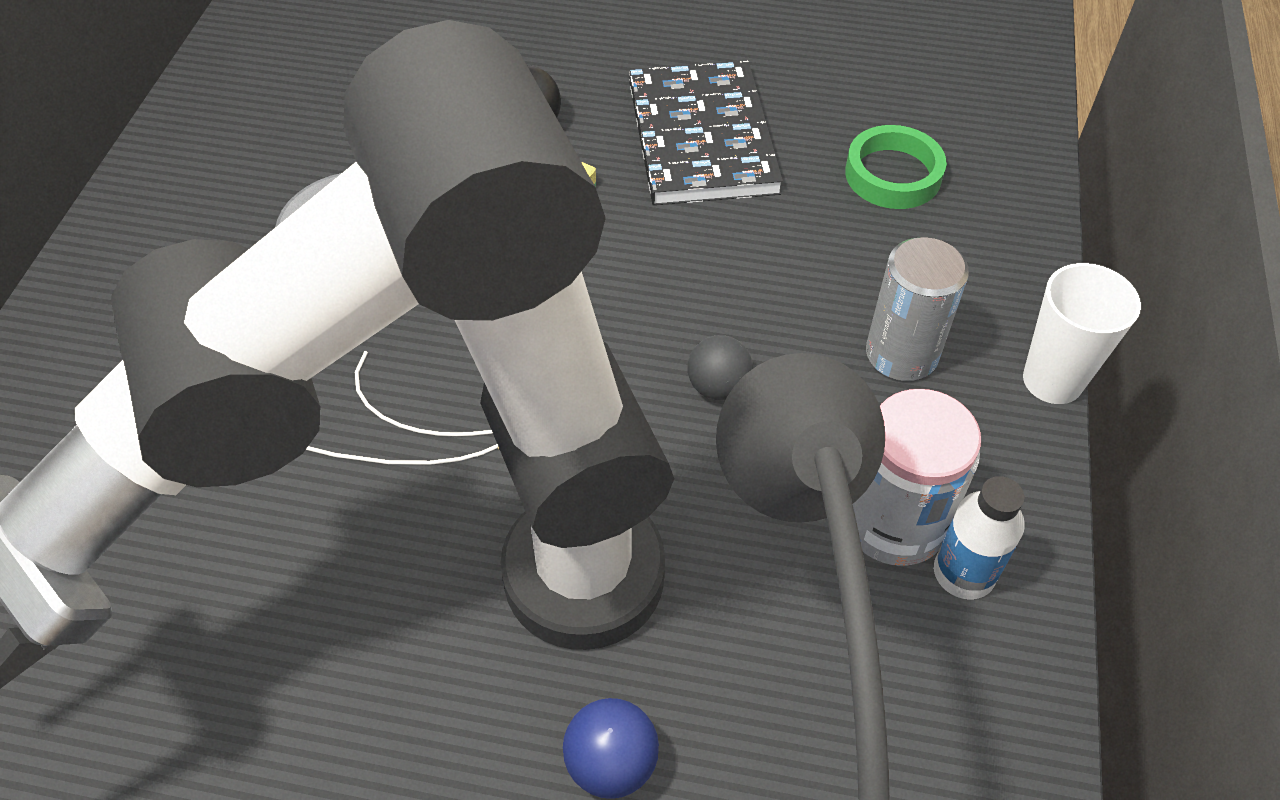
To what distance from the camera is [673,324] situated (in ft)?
3.54

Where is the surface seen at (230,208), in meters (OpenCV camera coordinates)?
(-0.408, -0.191, 1.165)

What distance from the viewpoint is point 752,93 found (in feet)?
4.09

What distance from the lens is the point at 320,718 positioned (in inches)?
33.72

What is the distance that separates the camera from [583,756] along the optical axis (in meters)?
0.78

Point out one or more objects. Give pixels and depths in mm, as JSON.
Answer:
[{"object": "cup", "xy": [1071, 344], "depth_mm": 956}]

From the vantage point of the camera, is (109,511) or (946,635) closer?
(109,511)

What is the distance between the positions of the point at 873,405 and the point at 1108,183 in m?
0.96

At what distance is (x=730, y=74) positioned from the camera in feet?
4.15

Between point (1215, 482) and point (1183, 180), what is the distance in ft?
1.24

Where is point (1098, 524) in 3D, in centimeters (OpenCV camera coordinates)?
(51.9, 14.1, 132.3)

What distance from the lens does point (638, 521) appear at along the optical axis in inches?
30.64

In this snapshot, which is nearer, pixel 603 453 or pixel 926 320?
pixel 603 453

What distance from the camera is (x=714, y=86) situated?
1.25 metres

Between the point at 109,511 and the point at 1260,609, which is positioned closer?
the point at 109,511

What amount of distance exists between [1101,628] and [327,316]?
0.97 meters

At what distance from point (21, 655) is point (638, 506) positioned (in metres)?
0.37

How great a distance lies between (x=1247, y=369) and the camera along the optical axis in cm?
97.8
